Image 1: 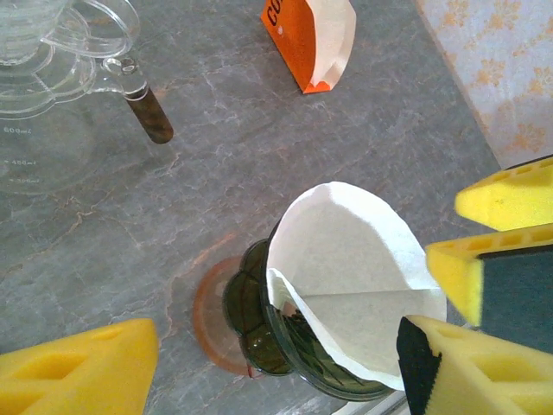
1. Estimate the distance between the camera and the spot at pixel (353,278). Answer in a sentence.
Measured from the camera, the spot at pixel (353,278) is 203 millimetres away.
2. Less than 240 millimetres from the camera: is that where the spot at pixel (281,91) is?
nope
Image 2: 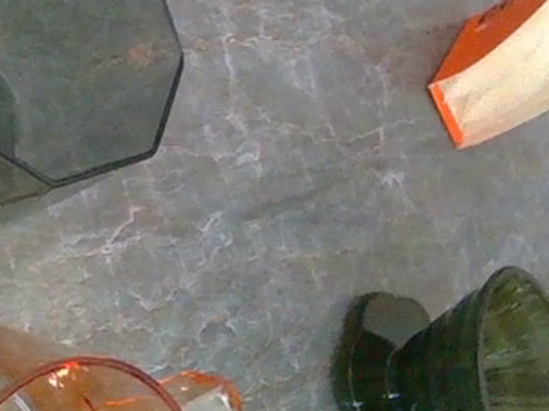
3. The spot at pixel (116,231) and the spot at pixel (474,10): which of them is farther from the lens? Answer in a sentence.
Of the spot at pixel (116,231) and the spot at pixel (474,10), the one farther from the camera is the spot at pixel (474,10).
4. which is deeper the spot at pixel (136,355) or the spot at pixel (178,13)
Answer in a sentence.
Given the spot at pixel (136,355) and the spot at pixel (178,13), the farther one from the lens is the spot at pixel (178,13).
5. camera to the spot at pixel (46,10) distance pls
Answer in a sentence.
The spot at pixel (46,10) lies at roughly 168 millimetres from the camera.
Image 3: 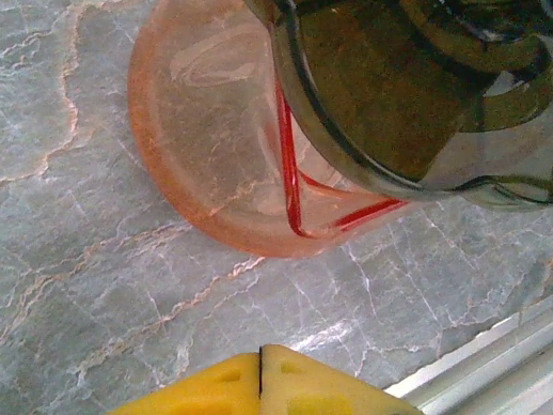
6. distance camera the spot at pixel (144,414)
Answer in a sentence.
Looking through the camera, the spot at pixel (144,414) is about 63 millimetres away.
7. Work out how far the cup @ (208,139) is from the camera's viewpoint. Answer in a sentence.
The estimated depth of the cup @ (208,139) from the camera is 148 millimetres.
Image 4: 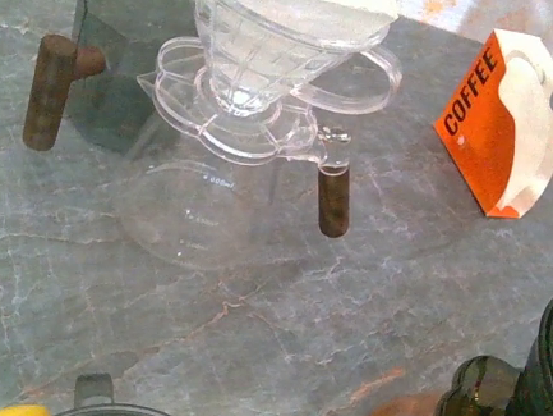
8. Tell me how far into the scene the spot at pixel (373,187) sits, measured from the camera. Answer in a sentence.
Along the camera's viewing axis, the spot at pixel (373,187) is 467 millimetres out.
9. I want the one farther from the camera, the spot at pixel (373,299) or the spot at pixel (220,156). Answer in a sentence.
From the camera's viewpoint, the farther of the spot at pixel (373,299) and the spot at pixel (220,156) is the spot at pixel (373,299).
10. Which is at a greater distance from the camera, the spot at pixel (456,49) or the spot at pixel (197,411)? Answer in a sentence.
When the spot at pixel (456,49) and the spot at pixel (197,411) are compared by camera distance, the farther is the spot at pixel (456,49).
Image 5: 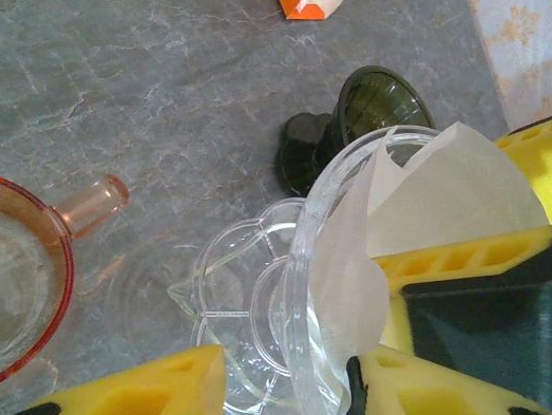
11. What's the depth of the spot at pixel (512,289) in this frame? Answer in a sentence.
In this image, the depth of the spot at pixel (512,289) is roughly 82 millimetres.
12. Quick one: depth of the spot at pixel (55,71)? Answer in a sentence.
The spot at pixel (55,71) appears at a camera distance of 247 millimetres.
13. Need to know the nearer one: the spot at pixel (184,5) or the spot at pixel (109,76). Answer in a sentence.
Of the spot at pixel (184,5) and the spot at pixel (109,76), the one in front from the camera's view is the spot at pixel (109,76).
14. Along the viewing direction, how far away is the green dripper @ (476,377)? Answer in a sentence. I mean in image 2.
As far as I can tell, the green dripper @ (476,377) is 323 millimetres from the camera.
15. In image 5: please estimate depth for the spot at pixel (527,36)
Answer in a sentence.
The estimated depth of the spot at pixel (527,36) from the camera is 600 millimetres.
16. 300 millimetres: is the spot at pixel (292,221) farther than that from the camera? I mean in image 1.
nope
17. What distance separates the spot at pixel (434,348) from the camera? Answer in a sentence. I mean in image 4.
The z-distance from the camera to the spot at pixel (434,348) is 376 millimetres.
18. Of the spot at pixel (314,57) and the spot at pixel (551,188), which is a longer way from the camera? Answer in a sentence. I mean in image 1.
Comparing the spot at pixel (314,57) with the spot at pixel (551,188), the object at greater depth is the spot at pixel (314,57).
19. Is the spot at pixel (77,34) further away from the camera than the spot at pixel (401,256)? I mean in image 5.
yep
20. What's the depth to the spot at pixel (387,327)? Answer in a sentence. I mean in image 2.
Along the camera's viewing axis, the spot at pixel (387,327) is 399 millimetres out.
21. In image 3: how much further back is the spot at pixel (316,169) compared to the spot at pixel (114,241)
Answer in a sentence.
The extra depth of the spot at pixel (316,169) over the spot at pixel (114,241) is 31 millimetres.
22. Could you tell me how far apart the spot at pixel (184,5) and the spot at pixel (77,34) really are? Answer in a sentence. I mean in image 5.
Between the spot at pixel (184,5) and the spot at pixel (77,34), the distance is 86 millimetres.
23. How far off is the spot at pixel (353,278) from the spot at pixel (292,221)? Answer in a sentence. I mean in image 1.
Measured point to point, the spot at pixel (292,221) and the spot at pixel (353,278) are 60 millimetres apart.
